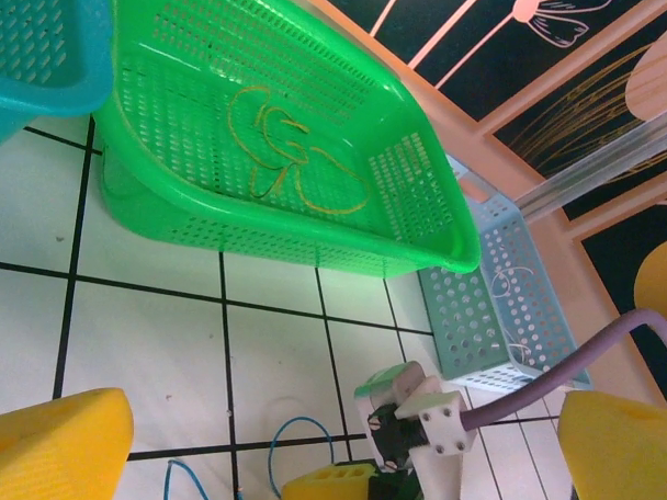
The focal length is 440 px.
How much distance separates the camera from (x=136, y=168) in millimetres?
205

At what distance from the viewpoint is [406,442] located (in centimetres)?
18.4

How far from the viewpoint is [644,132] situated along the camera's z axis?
706 mm

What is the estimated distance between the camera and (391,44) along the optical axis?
1.645 feet

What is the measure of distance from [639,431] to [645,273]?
2.513 feet

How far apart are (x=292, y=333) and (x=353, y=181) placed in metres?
0.235

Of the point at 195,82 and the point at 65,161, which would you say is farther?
the point at 195,82

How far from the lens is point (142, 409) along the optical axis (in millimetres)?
243

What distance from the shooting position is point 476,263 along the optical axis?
41.9 centimetres

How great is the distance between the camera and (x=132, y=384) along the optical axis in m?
0.247

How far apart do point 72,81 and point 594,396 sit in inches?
8.90

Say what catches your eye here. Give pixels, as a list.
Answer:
- thin yellow wire (296,163)

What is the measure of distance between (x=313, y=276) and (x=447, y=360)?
18.0cm

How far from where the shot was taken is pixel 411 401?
0.189m

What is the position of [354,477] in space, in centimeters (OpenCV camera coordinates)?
(1.2, 12.7, 24.0)

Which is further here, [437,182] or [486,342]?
[437,182]

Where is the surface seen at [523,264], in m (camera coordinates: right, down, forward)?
(0.280, 0.022, 0.633)
